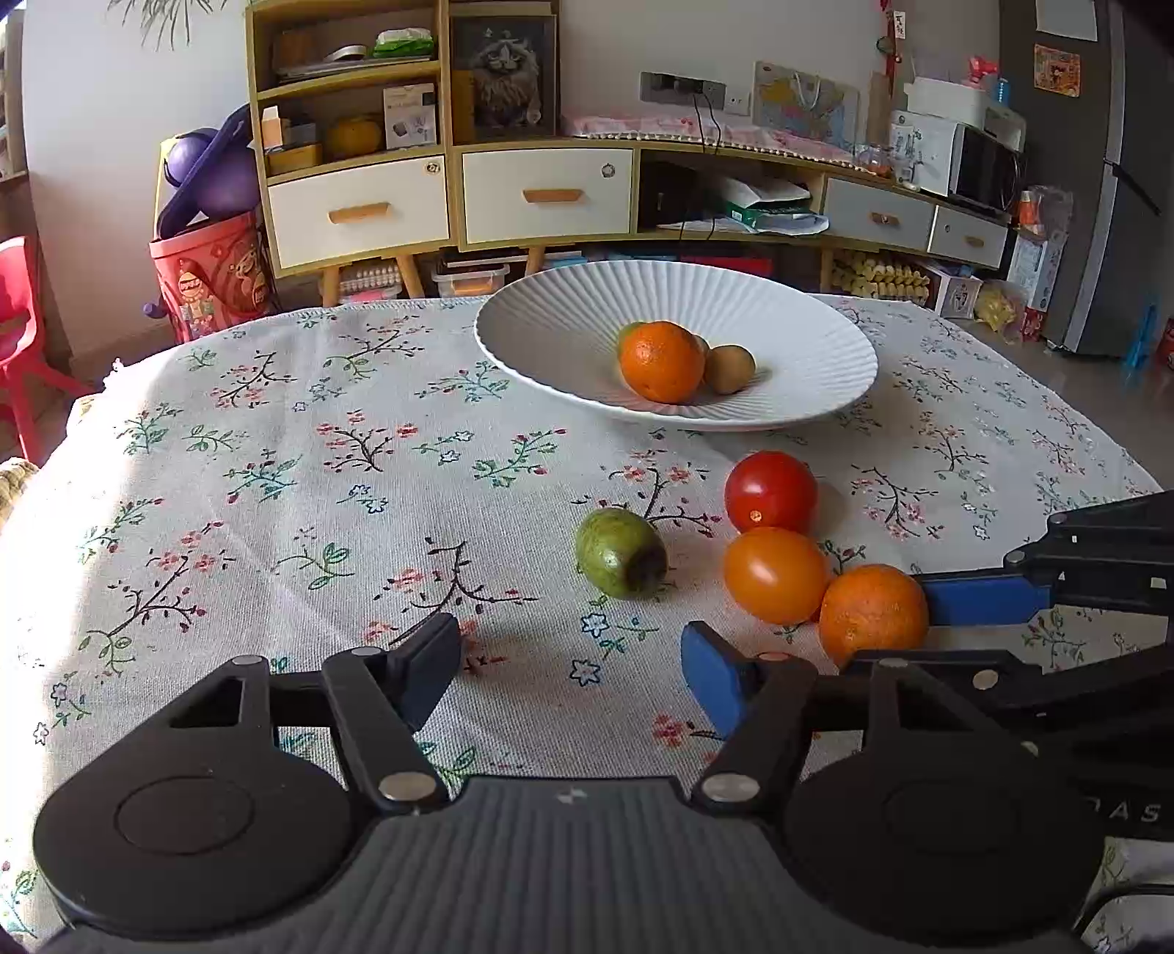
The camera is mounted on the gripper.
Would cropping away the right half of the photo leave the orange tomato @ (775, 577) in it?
no
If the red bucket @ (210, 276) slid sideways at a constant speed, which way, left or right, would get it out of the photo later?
right
